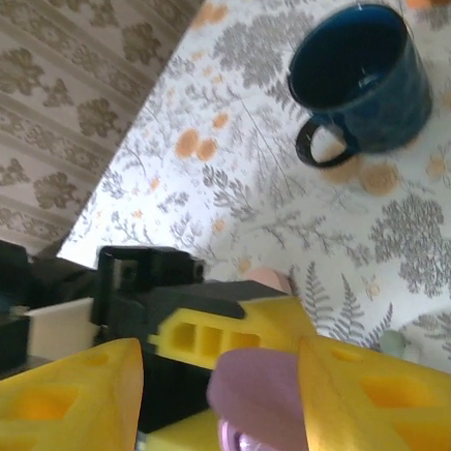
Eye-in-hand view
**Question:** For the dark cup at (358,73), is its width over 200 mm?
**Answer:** Nope.

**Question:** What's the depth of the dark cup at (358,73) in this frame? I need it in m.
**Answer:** 0.349 m.

